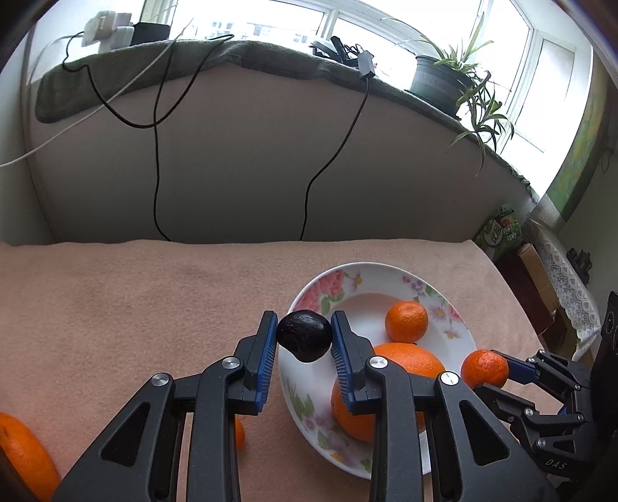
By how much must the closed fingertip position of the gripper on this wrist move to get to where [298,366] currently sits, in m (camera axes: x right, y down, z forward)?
(-0.003, 0.034, 0.007)

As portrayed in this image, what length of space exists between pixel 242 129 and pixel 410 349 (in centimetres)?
30.3

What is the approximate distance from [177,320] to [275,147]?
10.05 inches

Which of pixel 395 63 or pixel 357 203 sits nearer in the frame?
pixel 357 203

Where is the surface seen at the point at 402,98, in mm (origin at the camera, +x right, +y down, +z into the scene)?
(157, -254, 295)

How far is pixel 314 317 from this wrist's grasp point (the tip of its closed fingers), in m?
0.02

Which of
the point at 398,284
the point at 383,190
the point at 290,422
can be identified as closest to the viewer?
the point at 290,422

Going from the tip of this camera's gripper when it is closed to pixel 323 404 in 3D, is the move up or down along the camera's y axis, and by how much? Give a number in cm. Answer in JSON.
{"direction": "down", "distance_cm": 5.9}

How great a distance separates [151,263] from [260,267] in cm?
10.4

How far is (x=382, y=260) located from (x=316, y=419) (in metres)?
0.20

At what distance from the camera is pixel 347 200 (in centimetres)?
41.3

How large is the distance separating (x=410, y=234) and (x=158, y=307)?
55.9 cm

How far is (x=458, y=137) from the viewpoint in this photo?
11.73 inches

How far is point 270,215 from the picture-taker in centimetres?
38.6

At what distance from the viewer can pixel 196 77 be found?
0.20 metres

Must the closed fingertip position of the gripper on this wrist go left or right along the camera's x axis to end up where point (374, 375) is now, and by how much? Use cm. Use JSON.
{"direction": "right", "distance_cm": 2.5}

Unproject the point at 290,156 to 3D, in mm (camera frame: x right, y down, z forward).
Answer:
(-21, -144, 321)

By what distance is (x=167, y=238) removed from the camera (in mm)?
351

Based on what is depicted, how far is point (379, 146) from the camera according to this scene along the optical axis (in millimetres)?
350

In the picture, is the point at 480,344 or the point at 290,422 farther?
the point at 480,344

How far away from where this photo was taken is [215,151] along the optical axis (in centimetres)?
28.1

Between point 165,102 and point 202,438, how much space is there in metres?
0.32

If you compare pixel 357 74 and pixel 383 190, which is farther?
pixel 383 190

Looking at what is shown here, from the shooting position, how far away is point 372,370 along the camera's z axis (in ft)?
0.25

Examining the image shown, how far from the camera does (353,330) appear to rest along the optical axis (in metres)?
0.19

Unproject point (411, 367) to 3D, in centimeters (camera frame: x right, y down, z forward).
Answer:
(5.7, 5.9, 10.8)

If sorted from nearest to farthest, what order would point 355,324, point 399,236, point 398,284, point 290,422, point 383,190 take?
point 290,422 < point 355,324 < point 398,284 < point 383,190 < point 399,236
